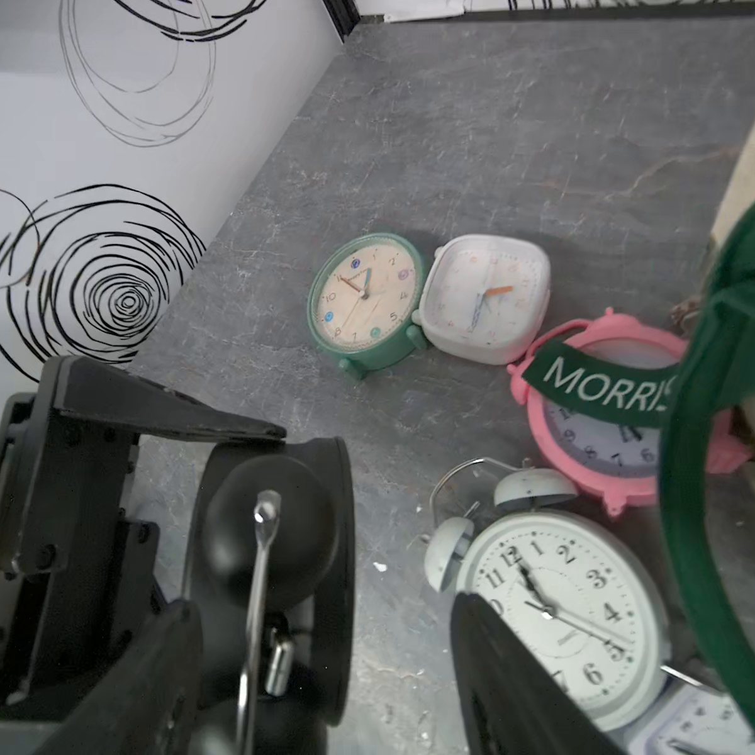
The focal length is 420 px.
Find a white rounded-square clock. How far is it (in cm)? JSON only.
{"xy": [486, 294], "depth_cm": 34.0}
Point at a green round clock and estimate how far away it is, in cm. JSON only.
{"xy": [364, 294], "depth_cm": 40.6}
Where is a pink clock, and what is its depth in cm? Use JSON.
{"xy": [599, 452], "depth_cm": 27.2}
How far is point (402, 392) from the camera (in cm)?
38.7
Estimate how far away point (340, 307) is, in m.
0.422
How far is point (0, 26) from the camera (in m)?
0.452
